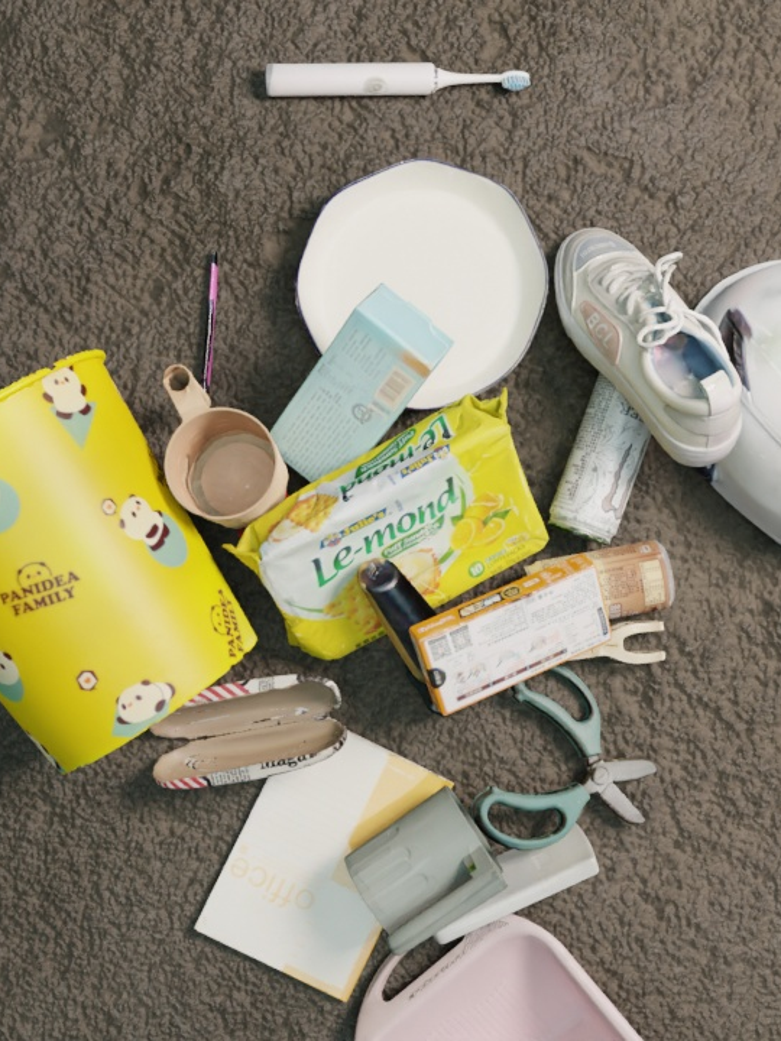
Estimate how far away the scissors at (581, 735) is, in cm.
110.1
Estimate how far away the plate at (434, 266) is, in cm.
110.3
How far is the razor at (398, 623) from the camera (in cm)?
106.1
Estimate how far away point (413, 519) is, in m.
1.023
